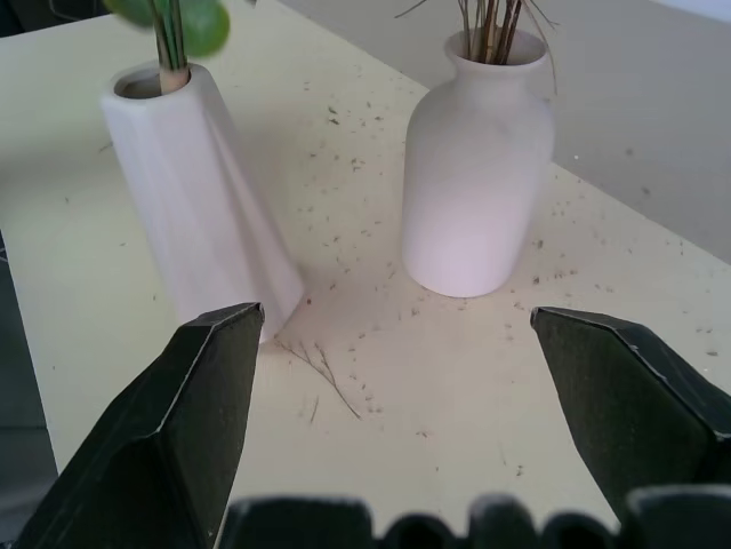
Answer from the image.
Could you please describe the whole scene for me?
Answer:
Two pale vases holding plant stems stand on a light-coloured surface. Small dark bits of debris and a few thin twigs are scattered around them. Dark gripper jaws reach in from the lower left and right of the view.
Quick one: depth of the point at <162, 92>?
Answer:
18.3 cm
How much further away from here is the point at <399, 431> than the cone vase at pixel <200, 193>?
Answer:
4.6 cm
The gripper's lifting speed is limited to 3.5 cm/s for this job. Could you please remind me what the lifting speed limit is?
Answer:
The lifting speed limit is 3.5 cm/s.
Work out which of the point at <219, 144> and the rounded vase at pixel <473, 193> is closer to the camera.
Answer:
the point at <219, 144>
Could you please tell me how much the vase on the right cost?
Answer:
I'm sorry, but the price of that vase can't be told from the photo.
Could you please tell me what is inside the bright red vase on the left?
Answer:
The vase on the left is actually pale, close to white, rather than bright red, and it holds green stems.
